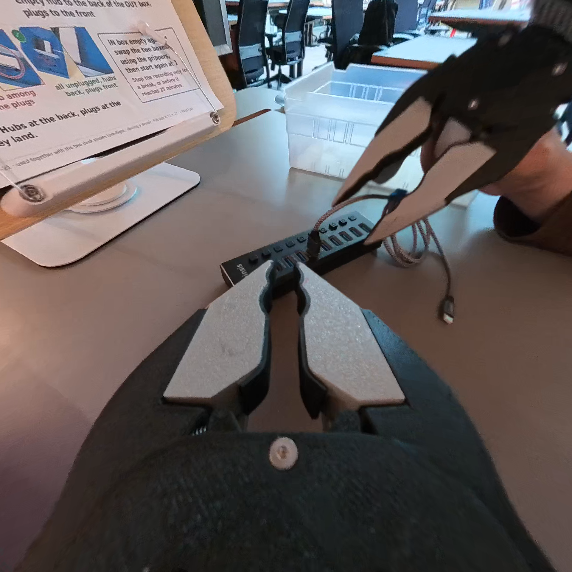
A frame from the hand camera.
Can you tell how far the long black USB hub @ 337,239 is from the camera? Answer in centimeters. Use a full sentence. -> In this image, the depth of the long black USB hub @ 337,239 is roughly 24.3 centimeters.
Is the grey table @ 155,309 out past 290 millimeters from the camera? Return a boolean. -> false
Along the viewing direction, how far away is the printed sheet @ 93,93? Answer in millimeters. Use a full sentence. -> Looking through the camera, the printed sheet @ 93,93 is about 200 millimeters away.
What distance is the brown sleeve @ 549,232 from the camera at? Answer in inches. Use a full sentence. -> Seen from the camera, the brown sleeve @ 549,232 lies at a depth of 9.8 inches.
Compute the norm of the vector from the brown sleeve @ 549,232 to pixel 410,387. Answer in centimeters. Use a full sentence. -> As the crow flies, the brown sleeve @ 549,232 to pixel 410,387 is 31.0 centimeters.
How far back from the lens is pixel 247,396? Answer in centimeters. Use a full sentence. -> Pixel 247,396 lies at roughly 7.0 centimeters from the camera.
